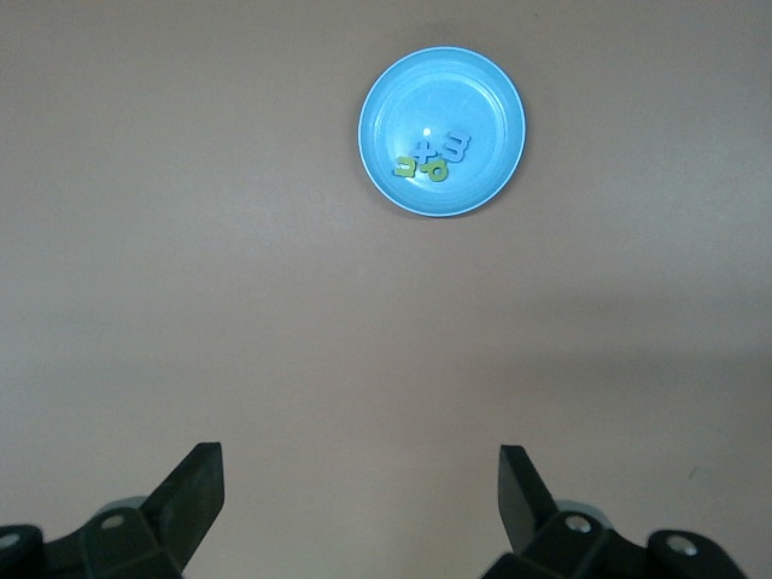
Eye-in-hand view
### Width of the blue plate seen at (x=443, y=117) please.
20.0 cm

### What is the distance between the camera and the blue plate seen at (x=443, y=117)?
57.6 cm

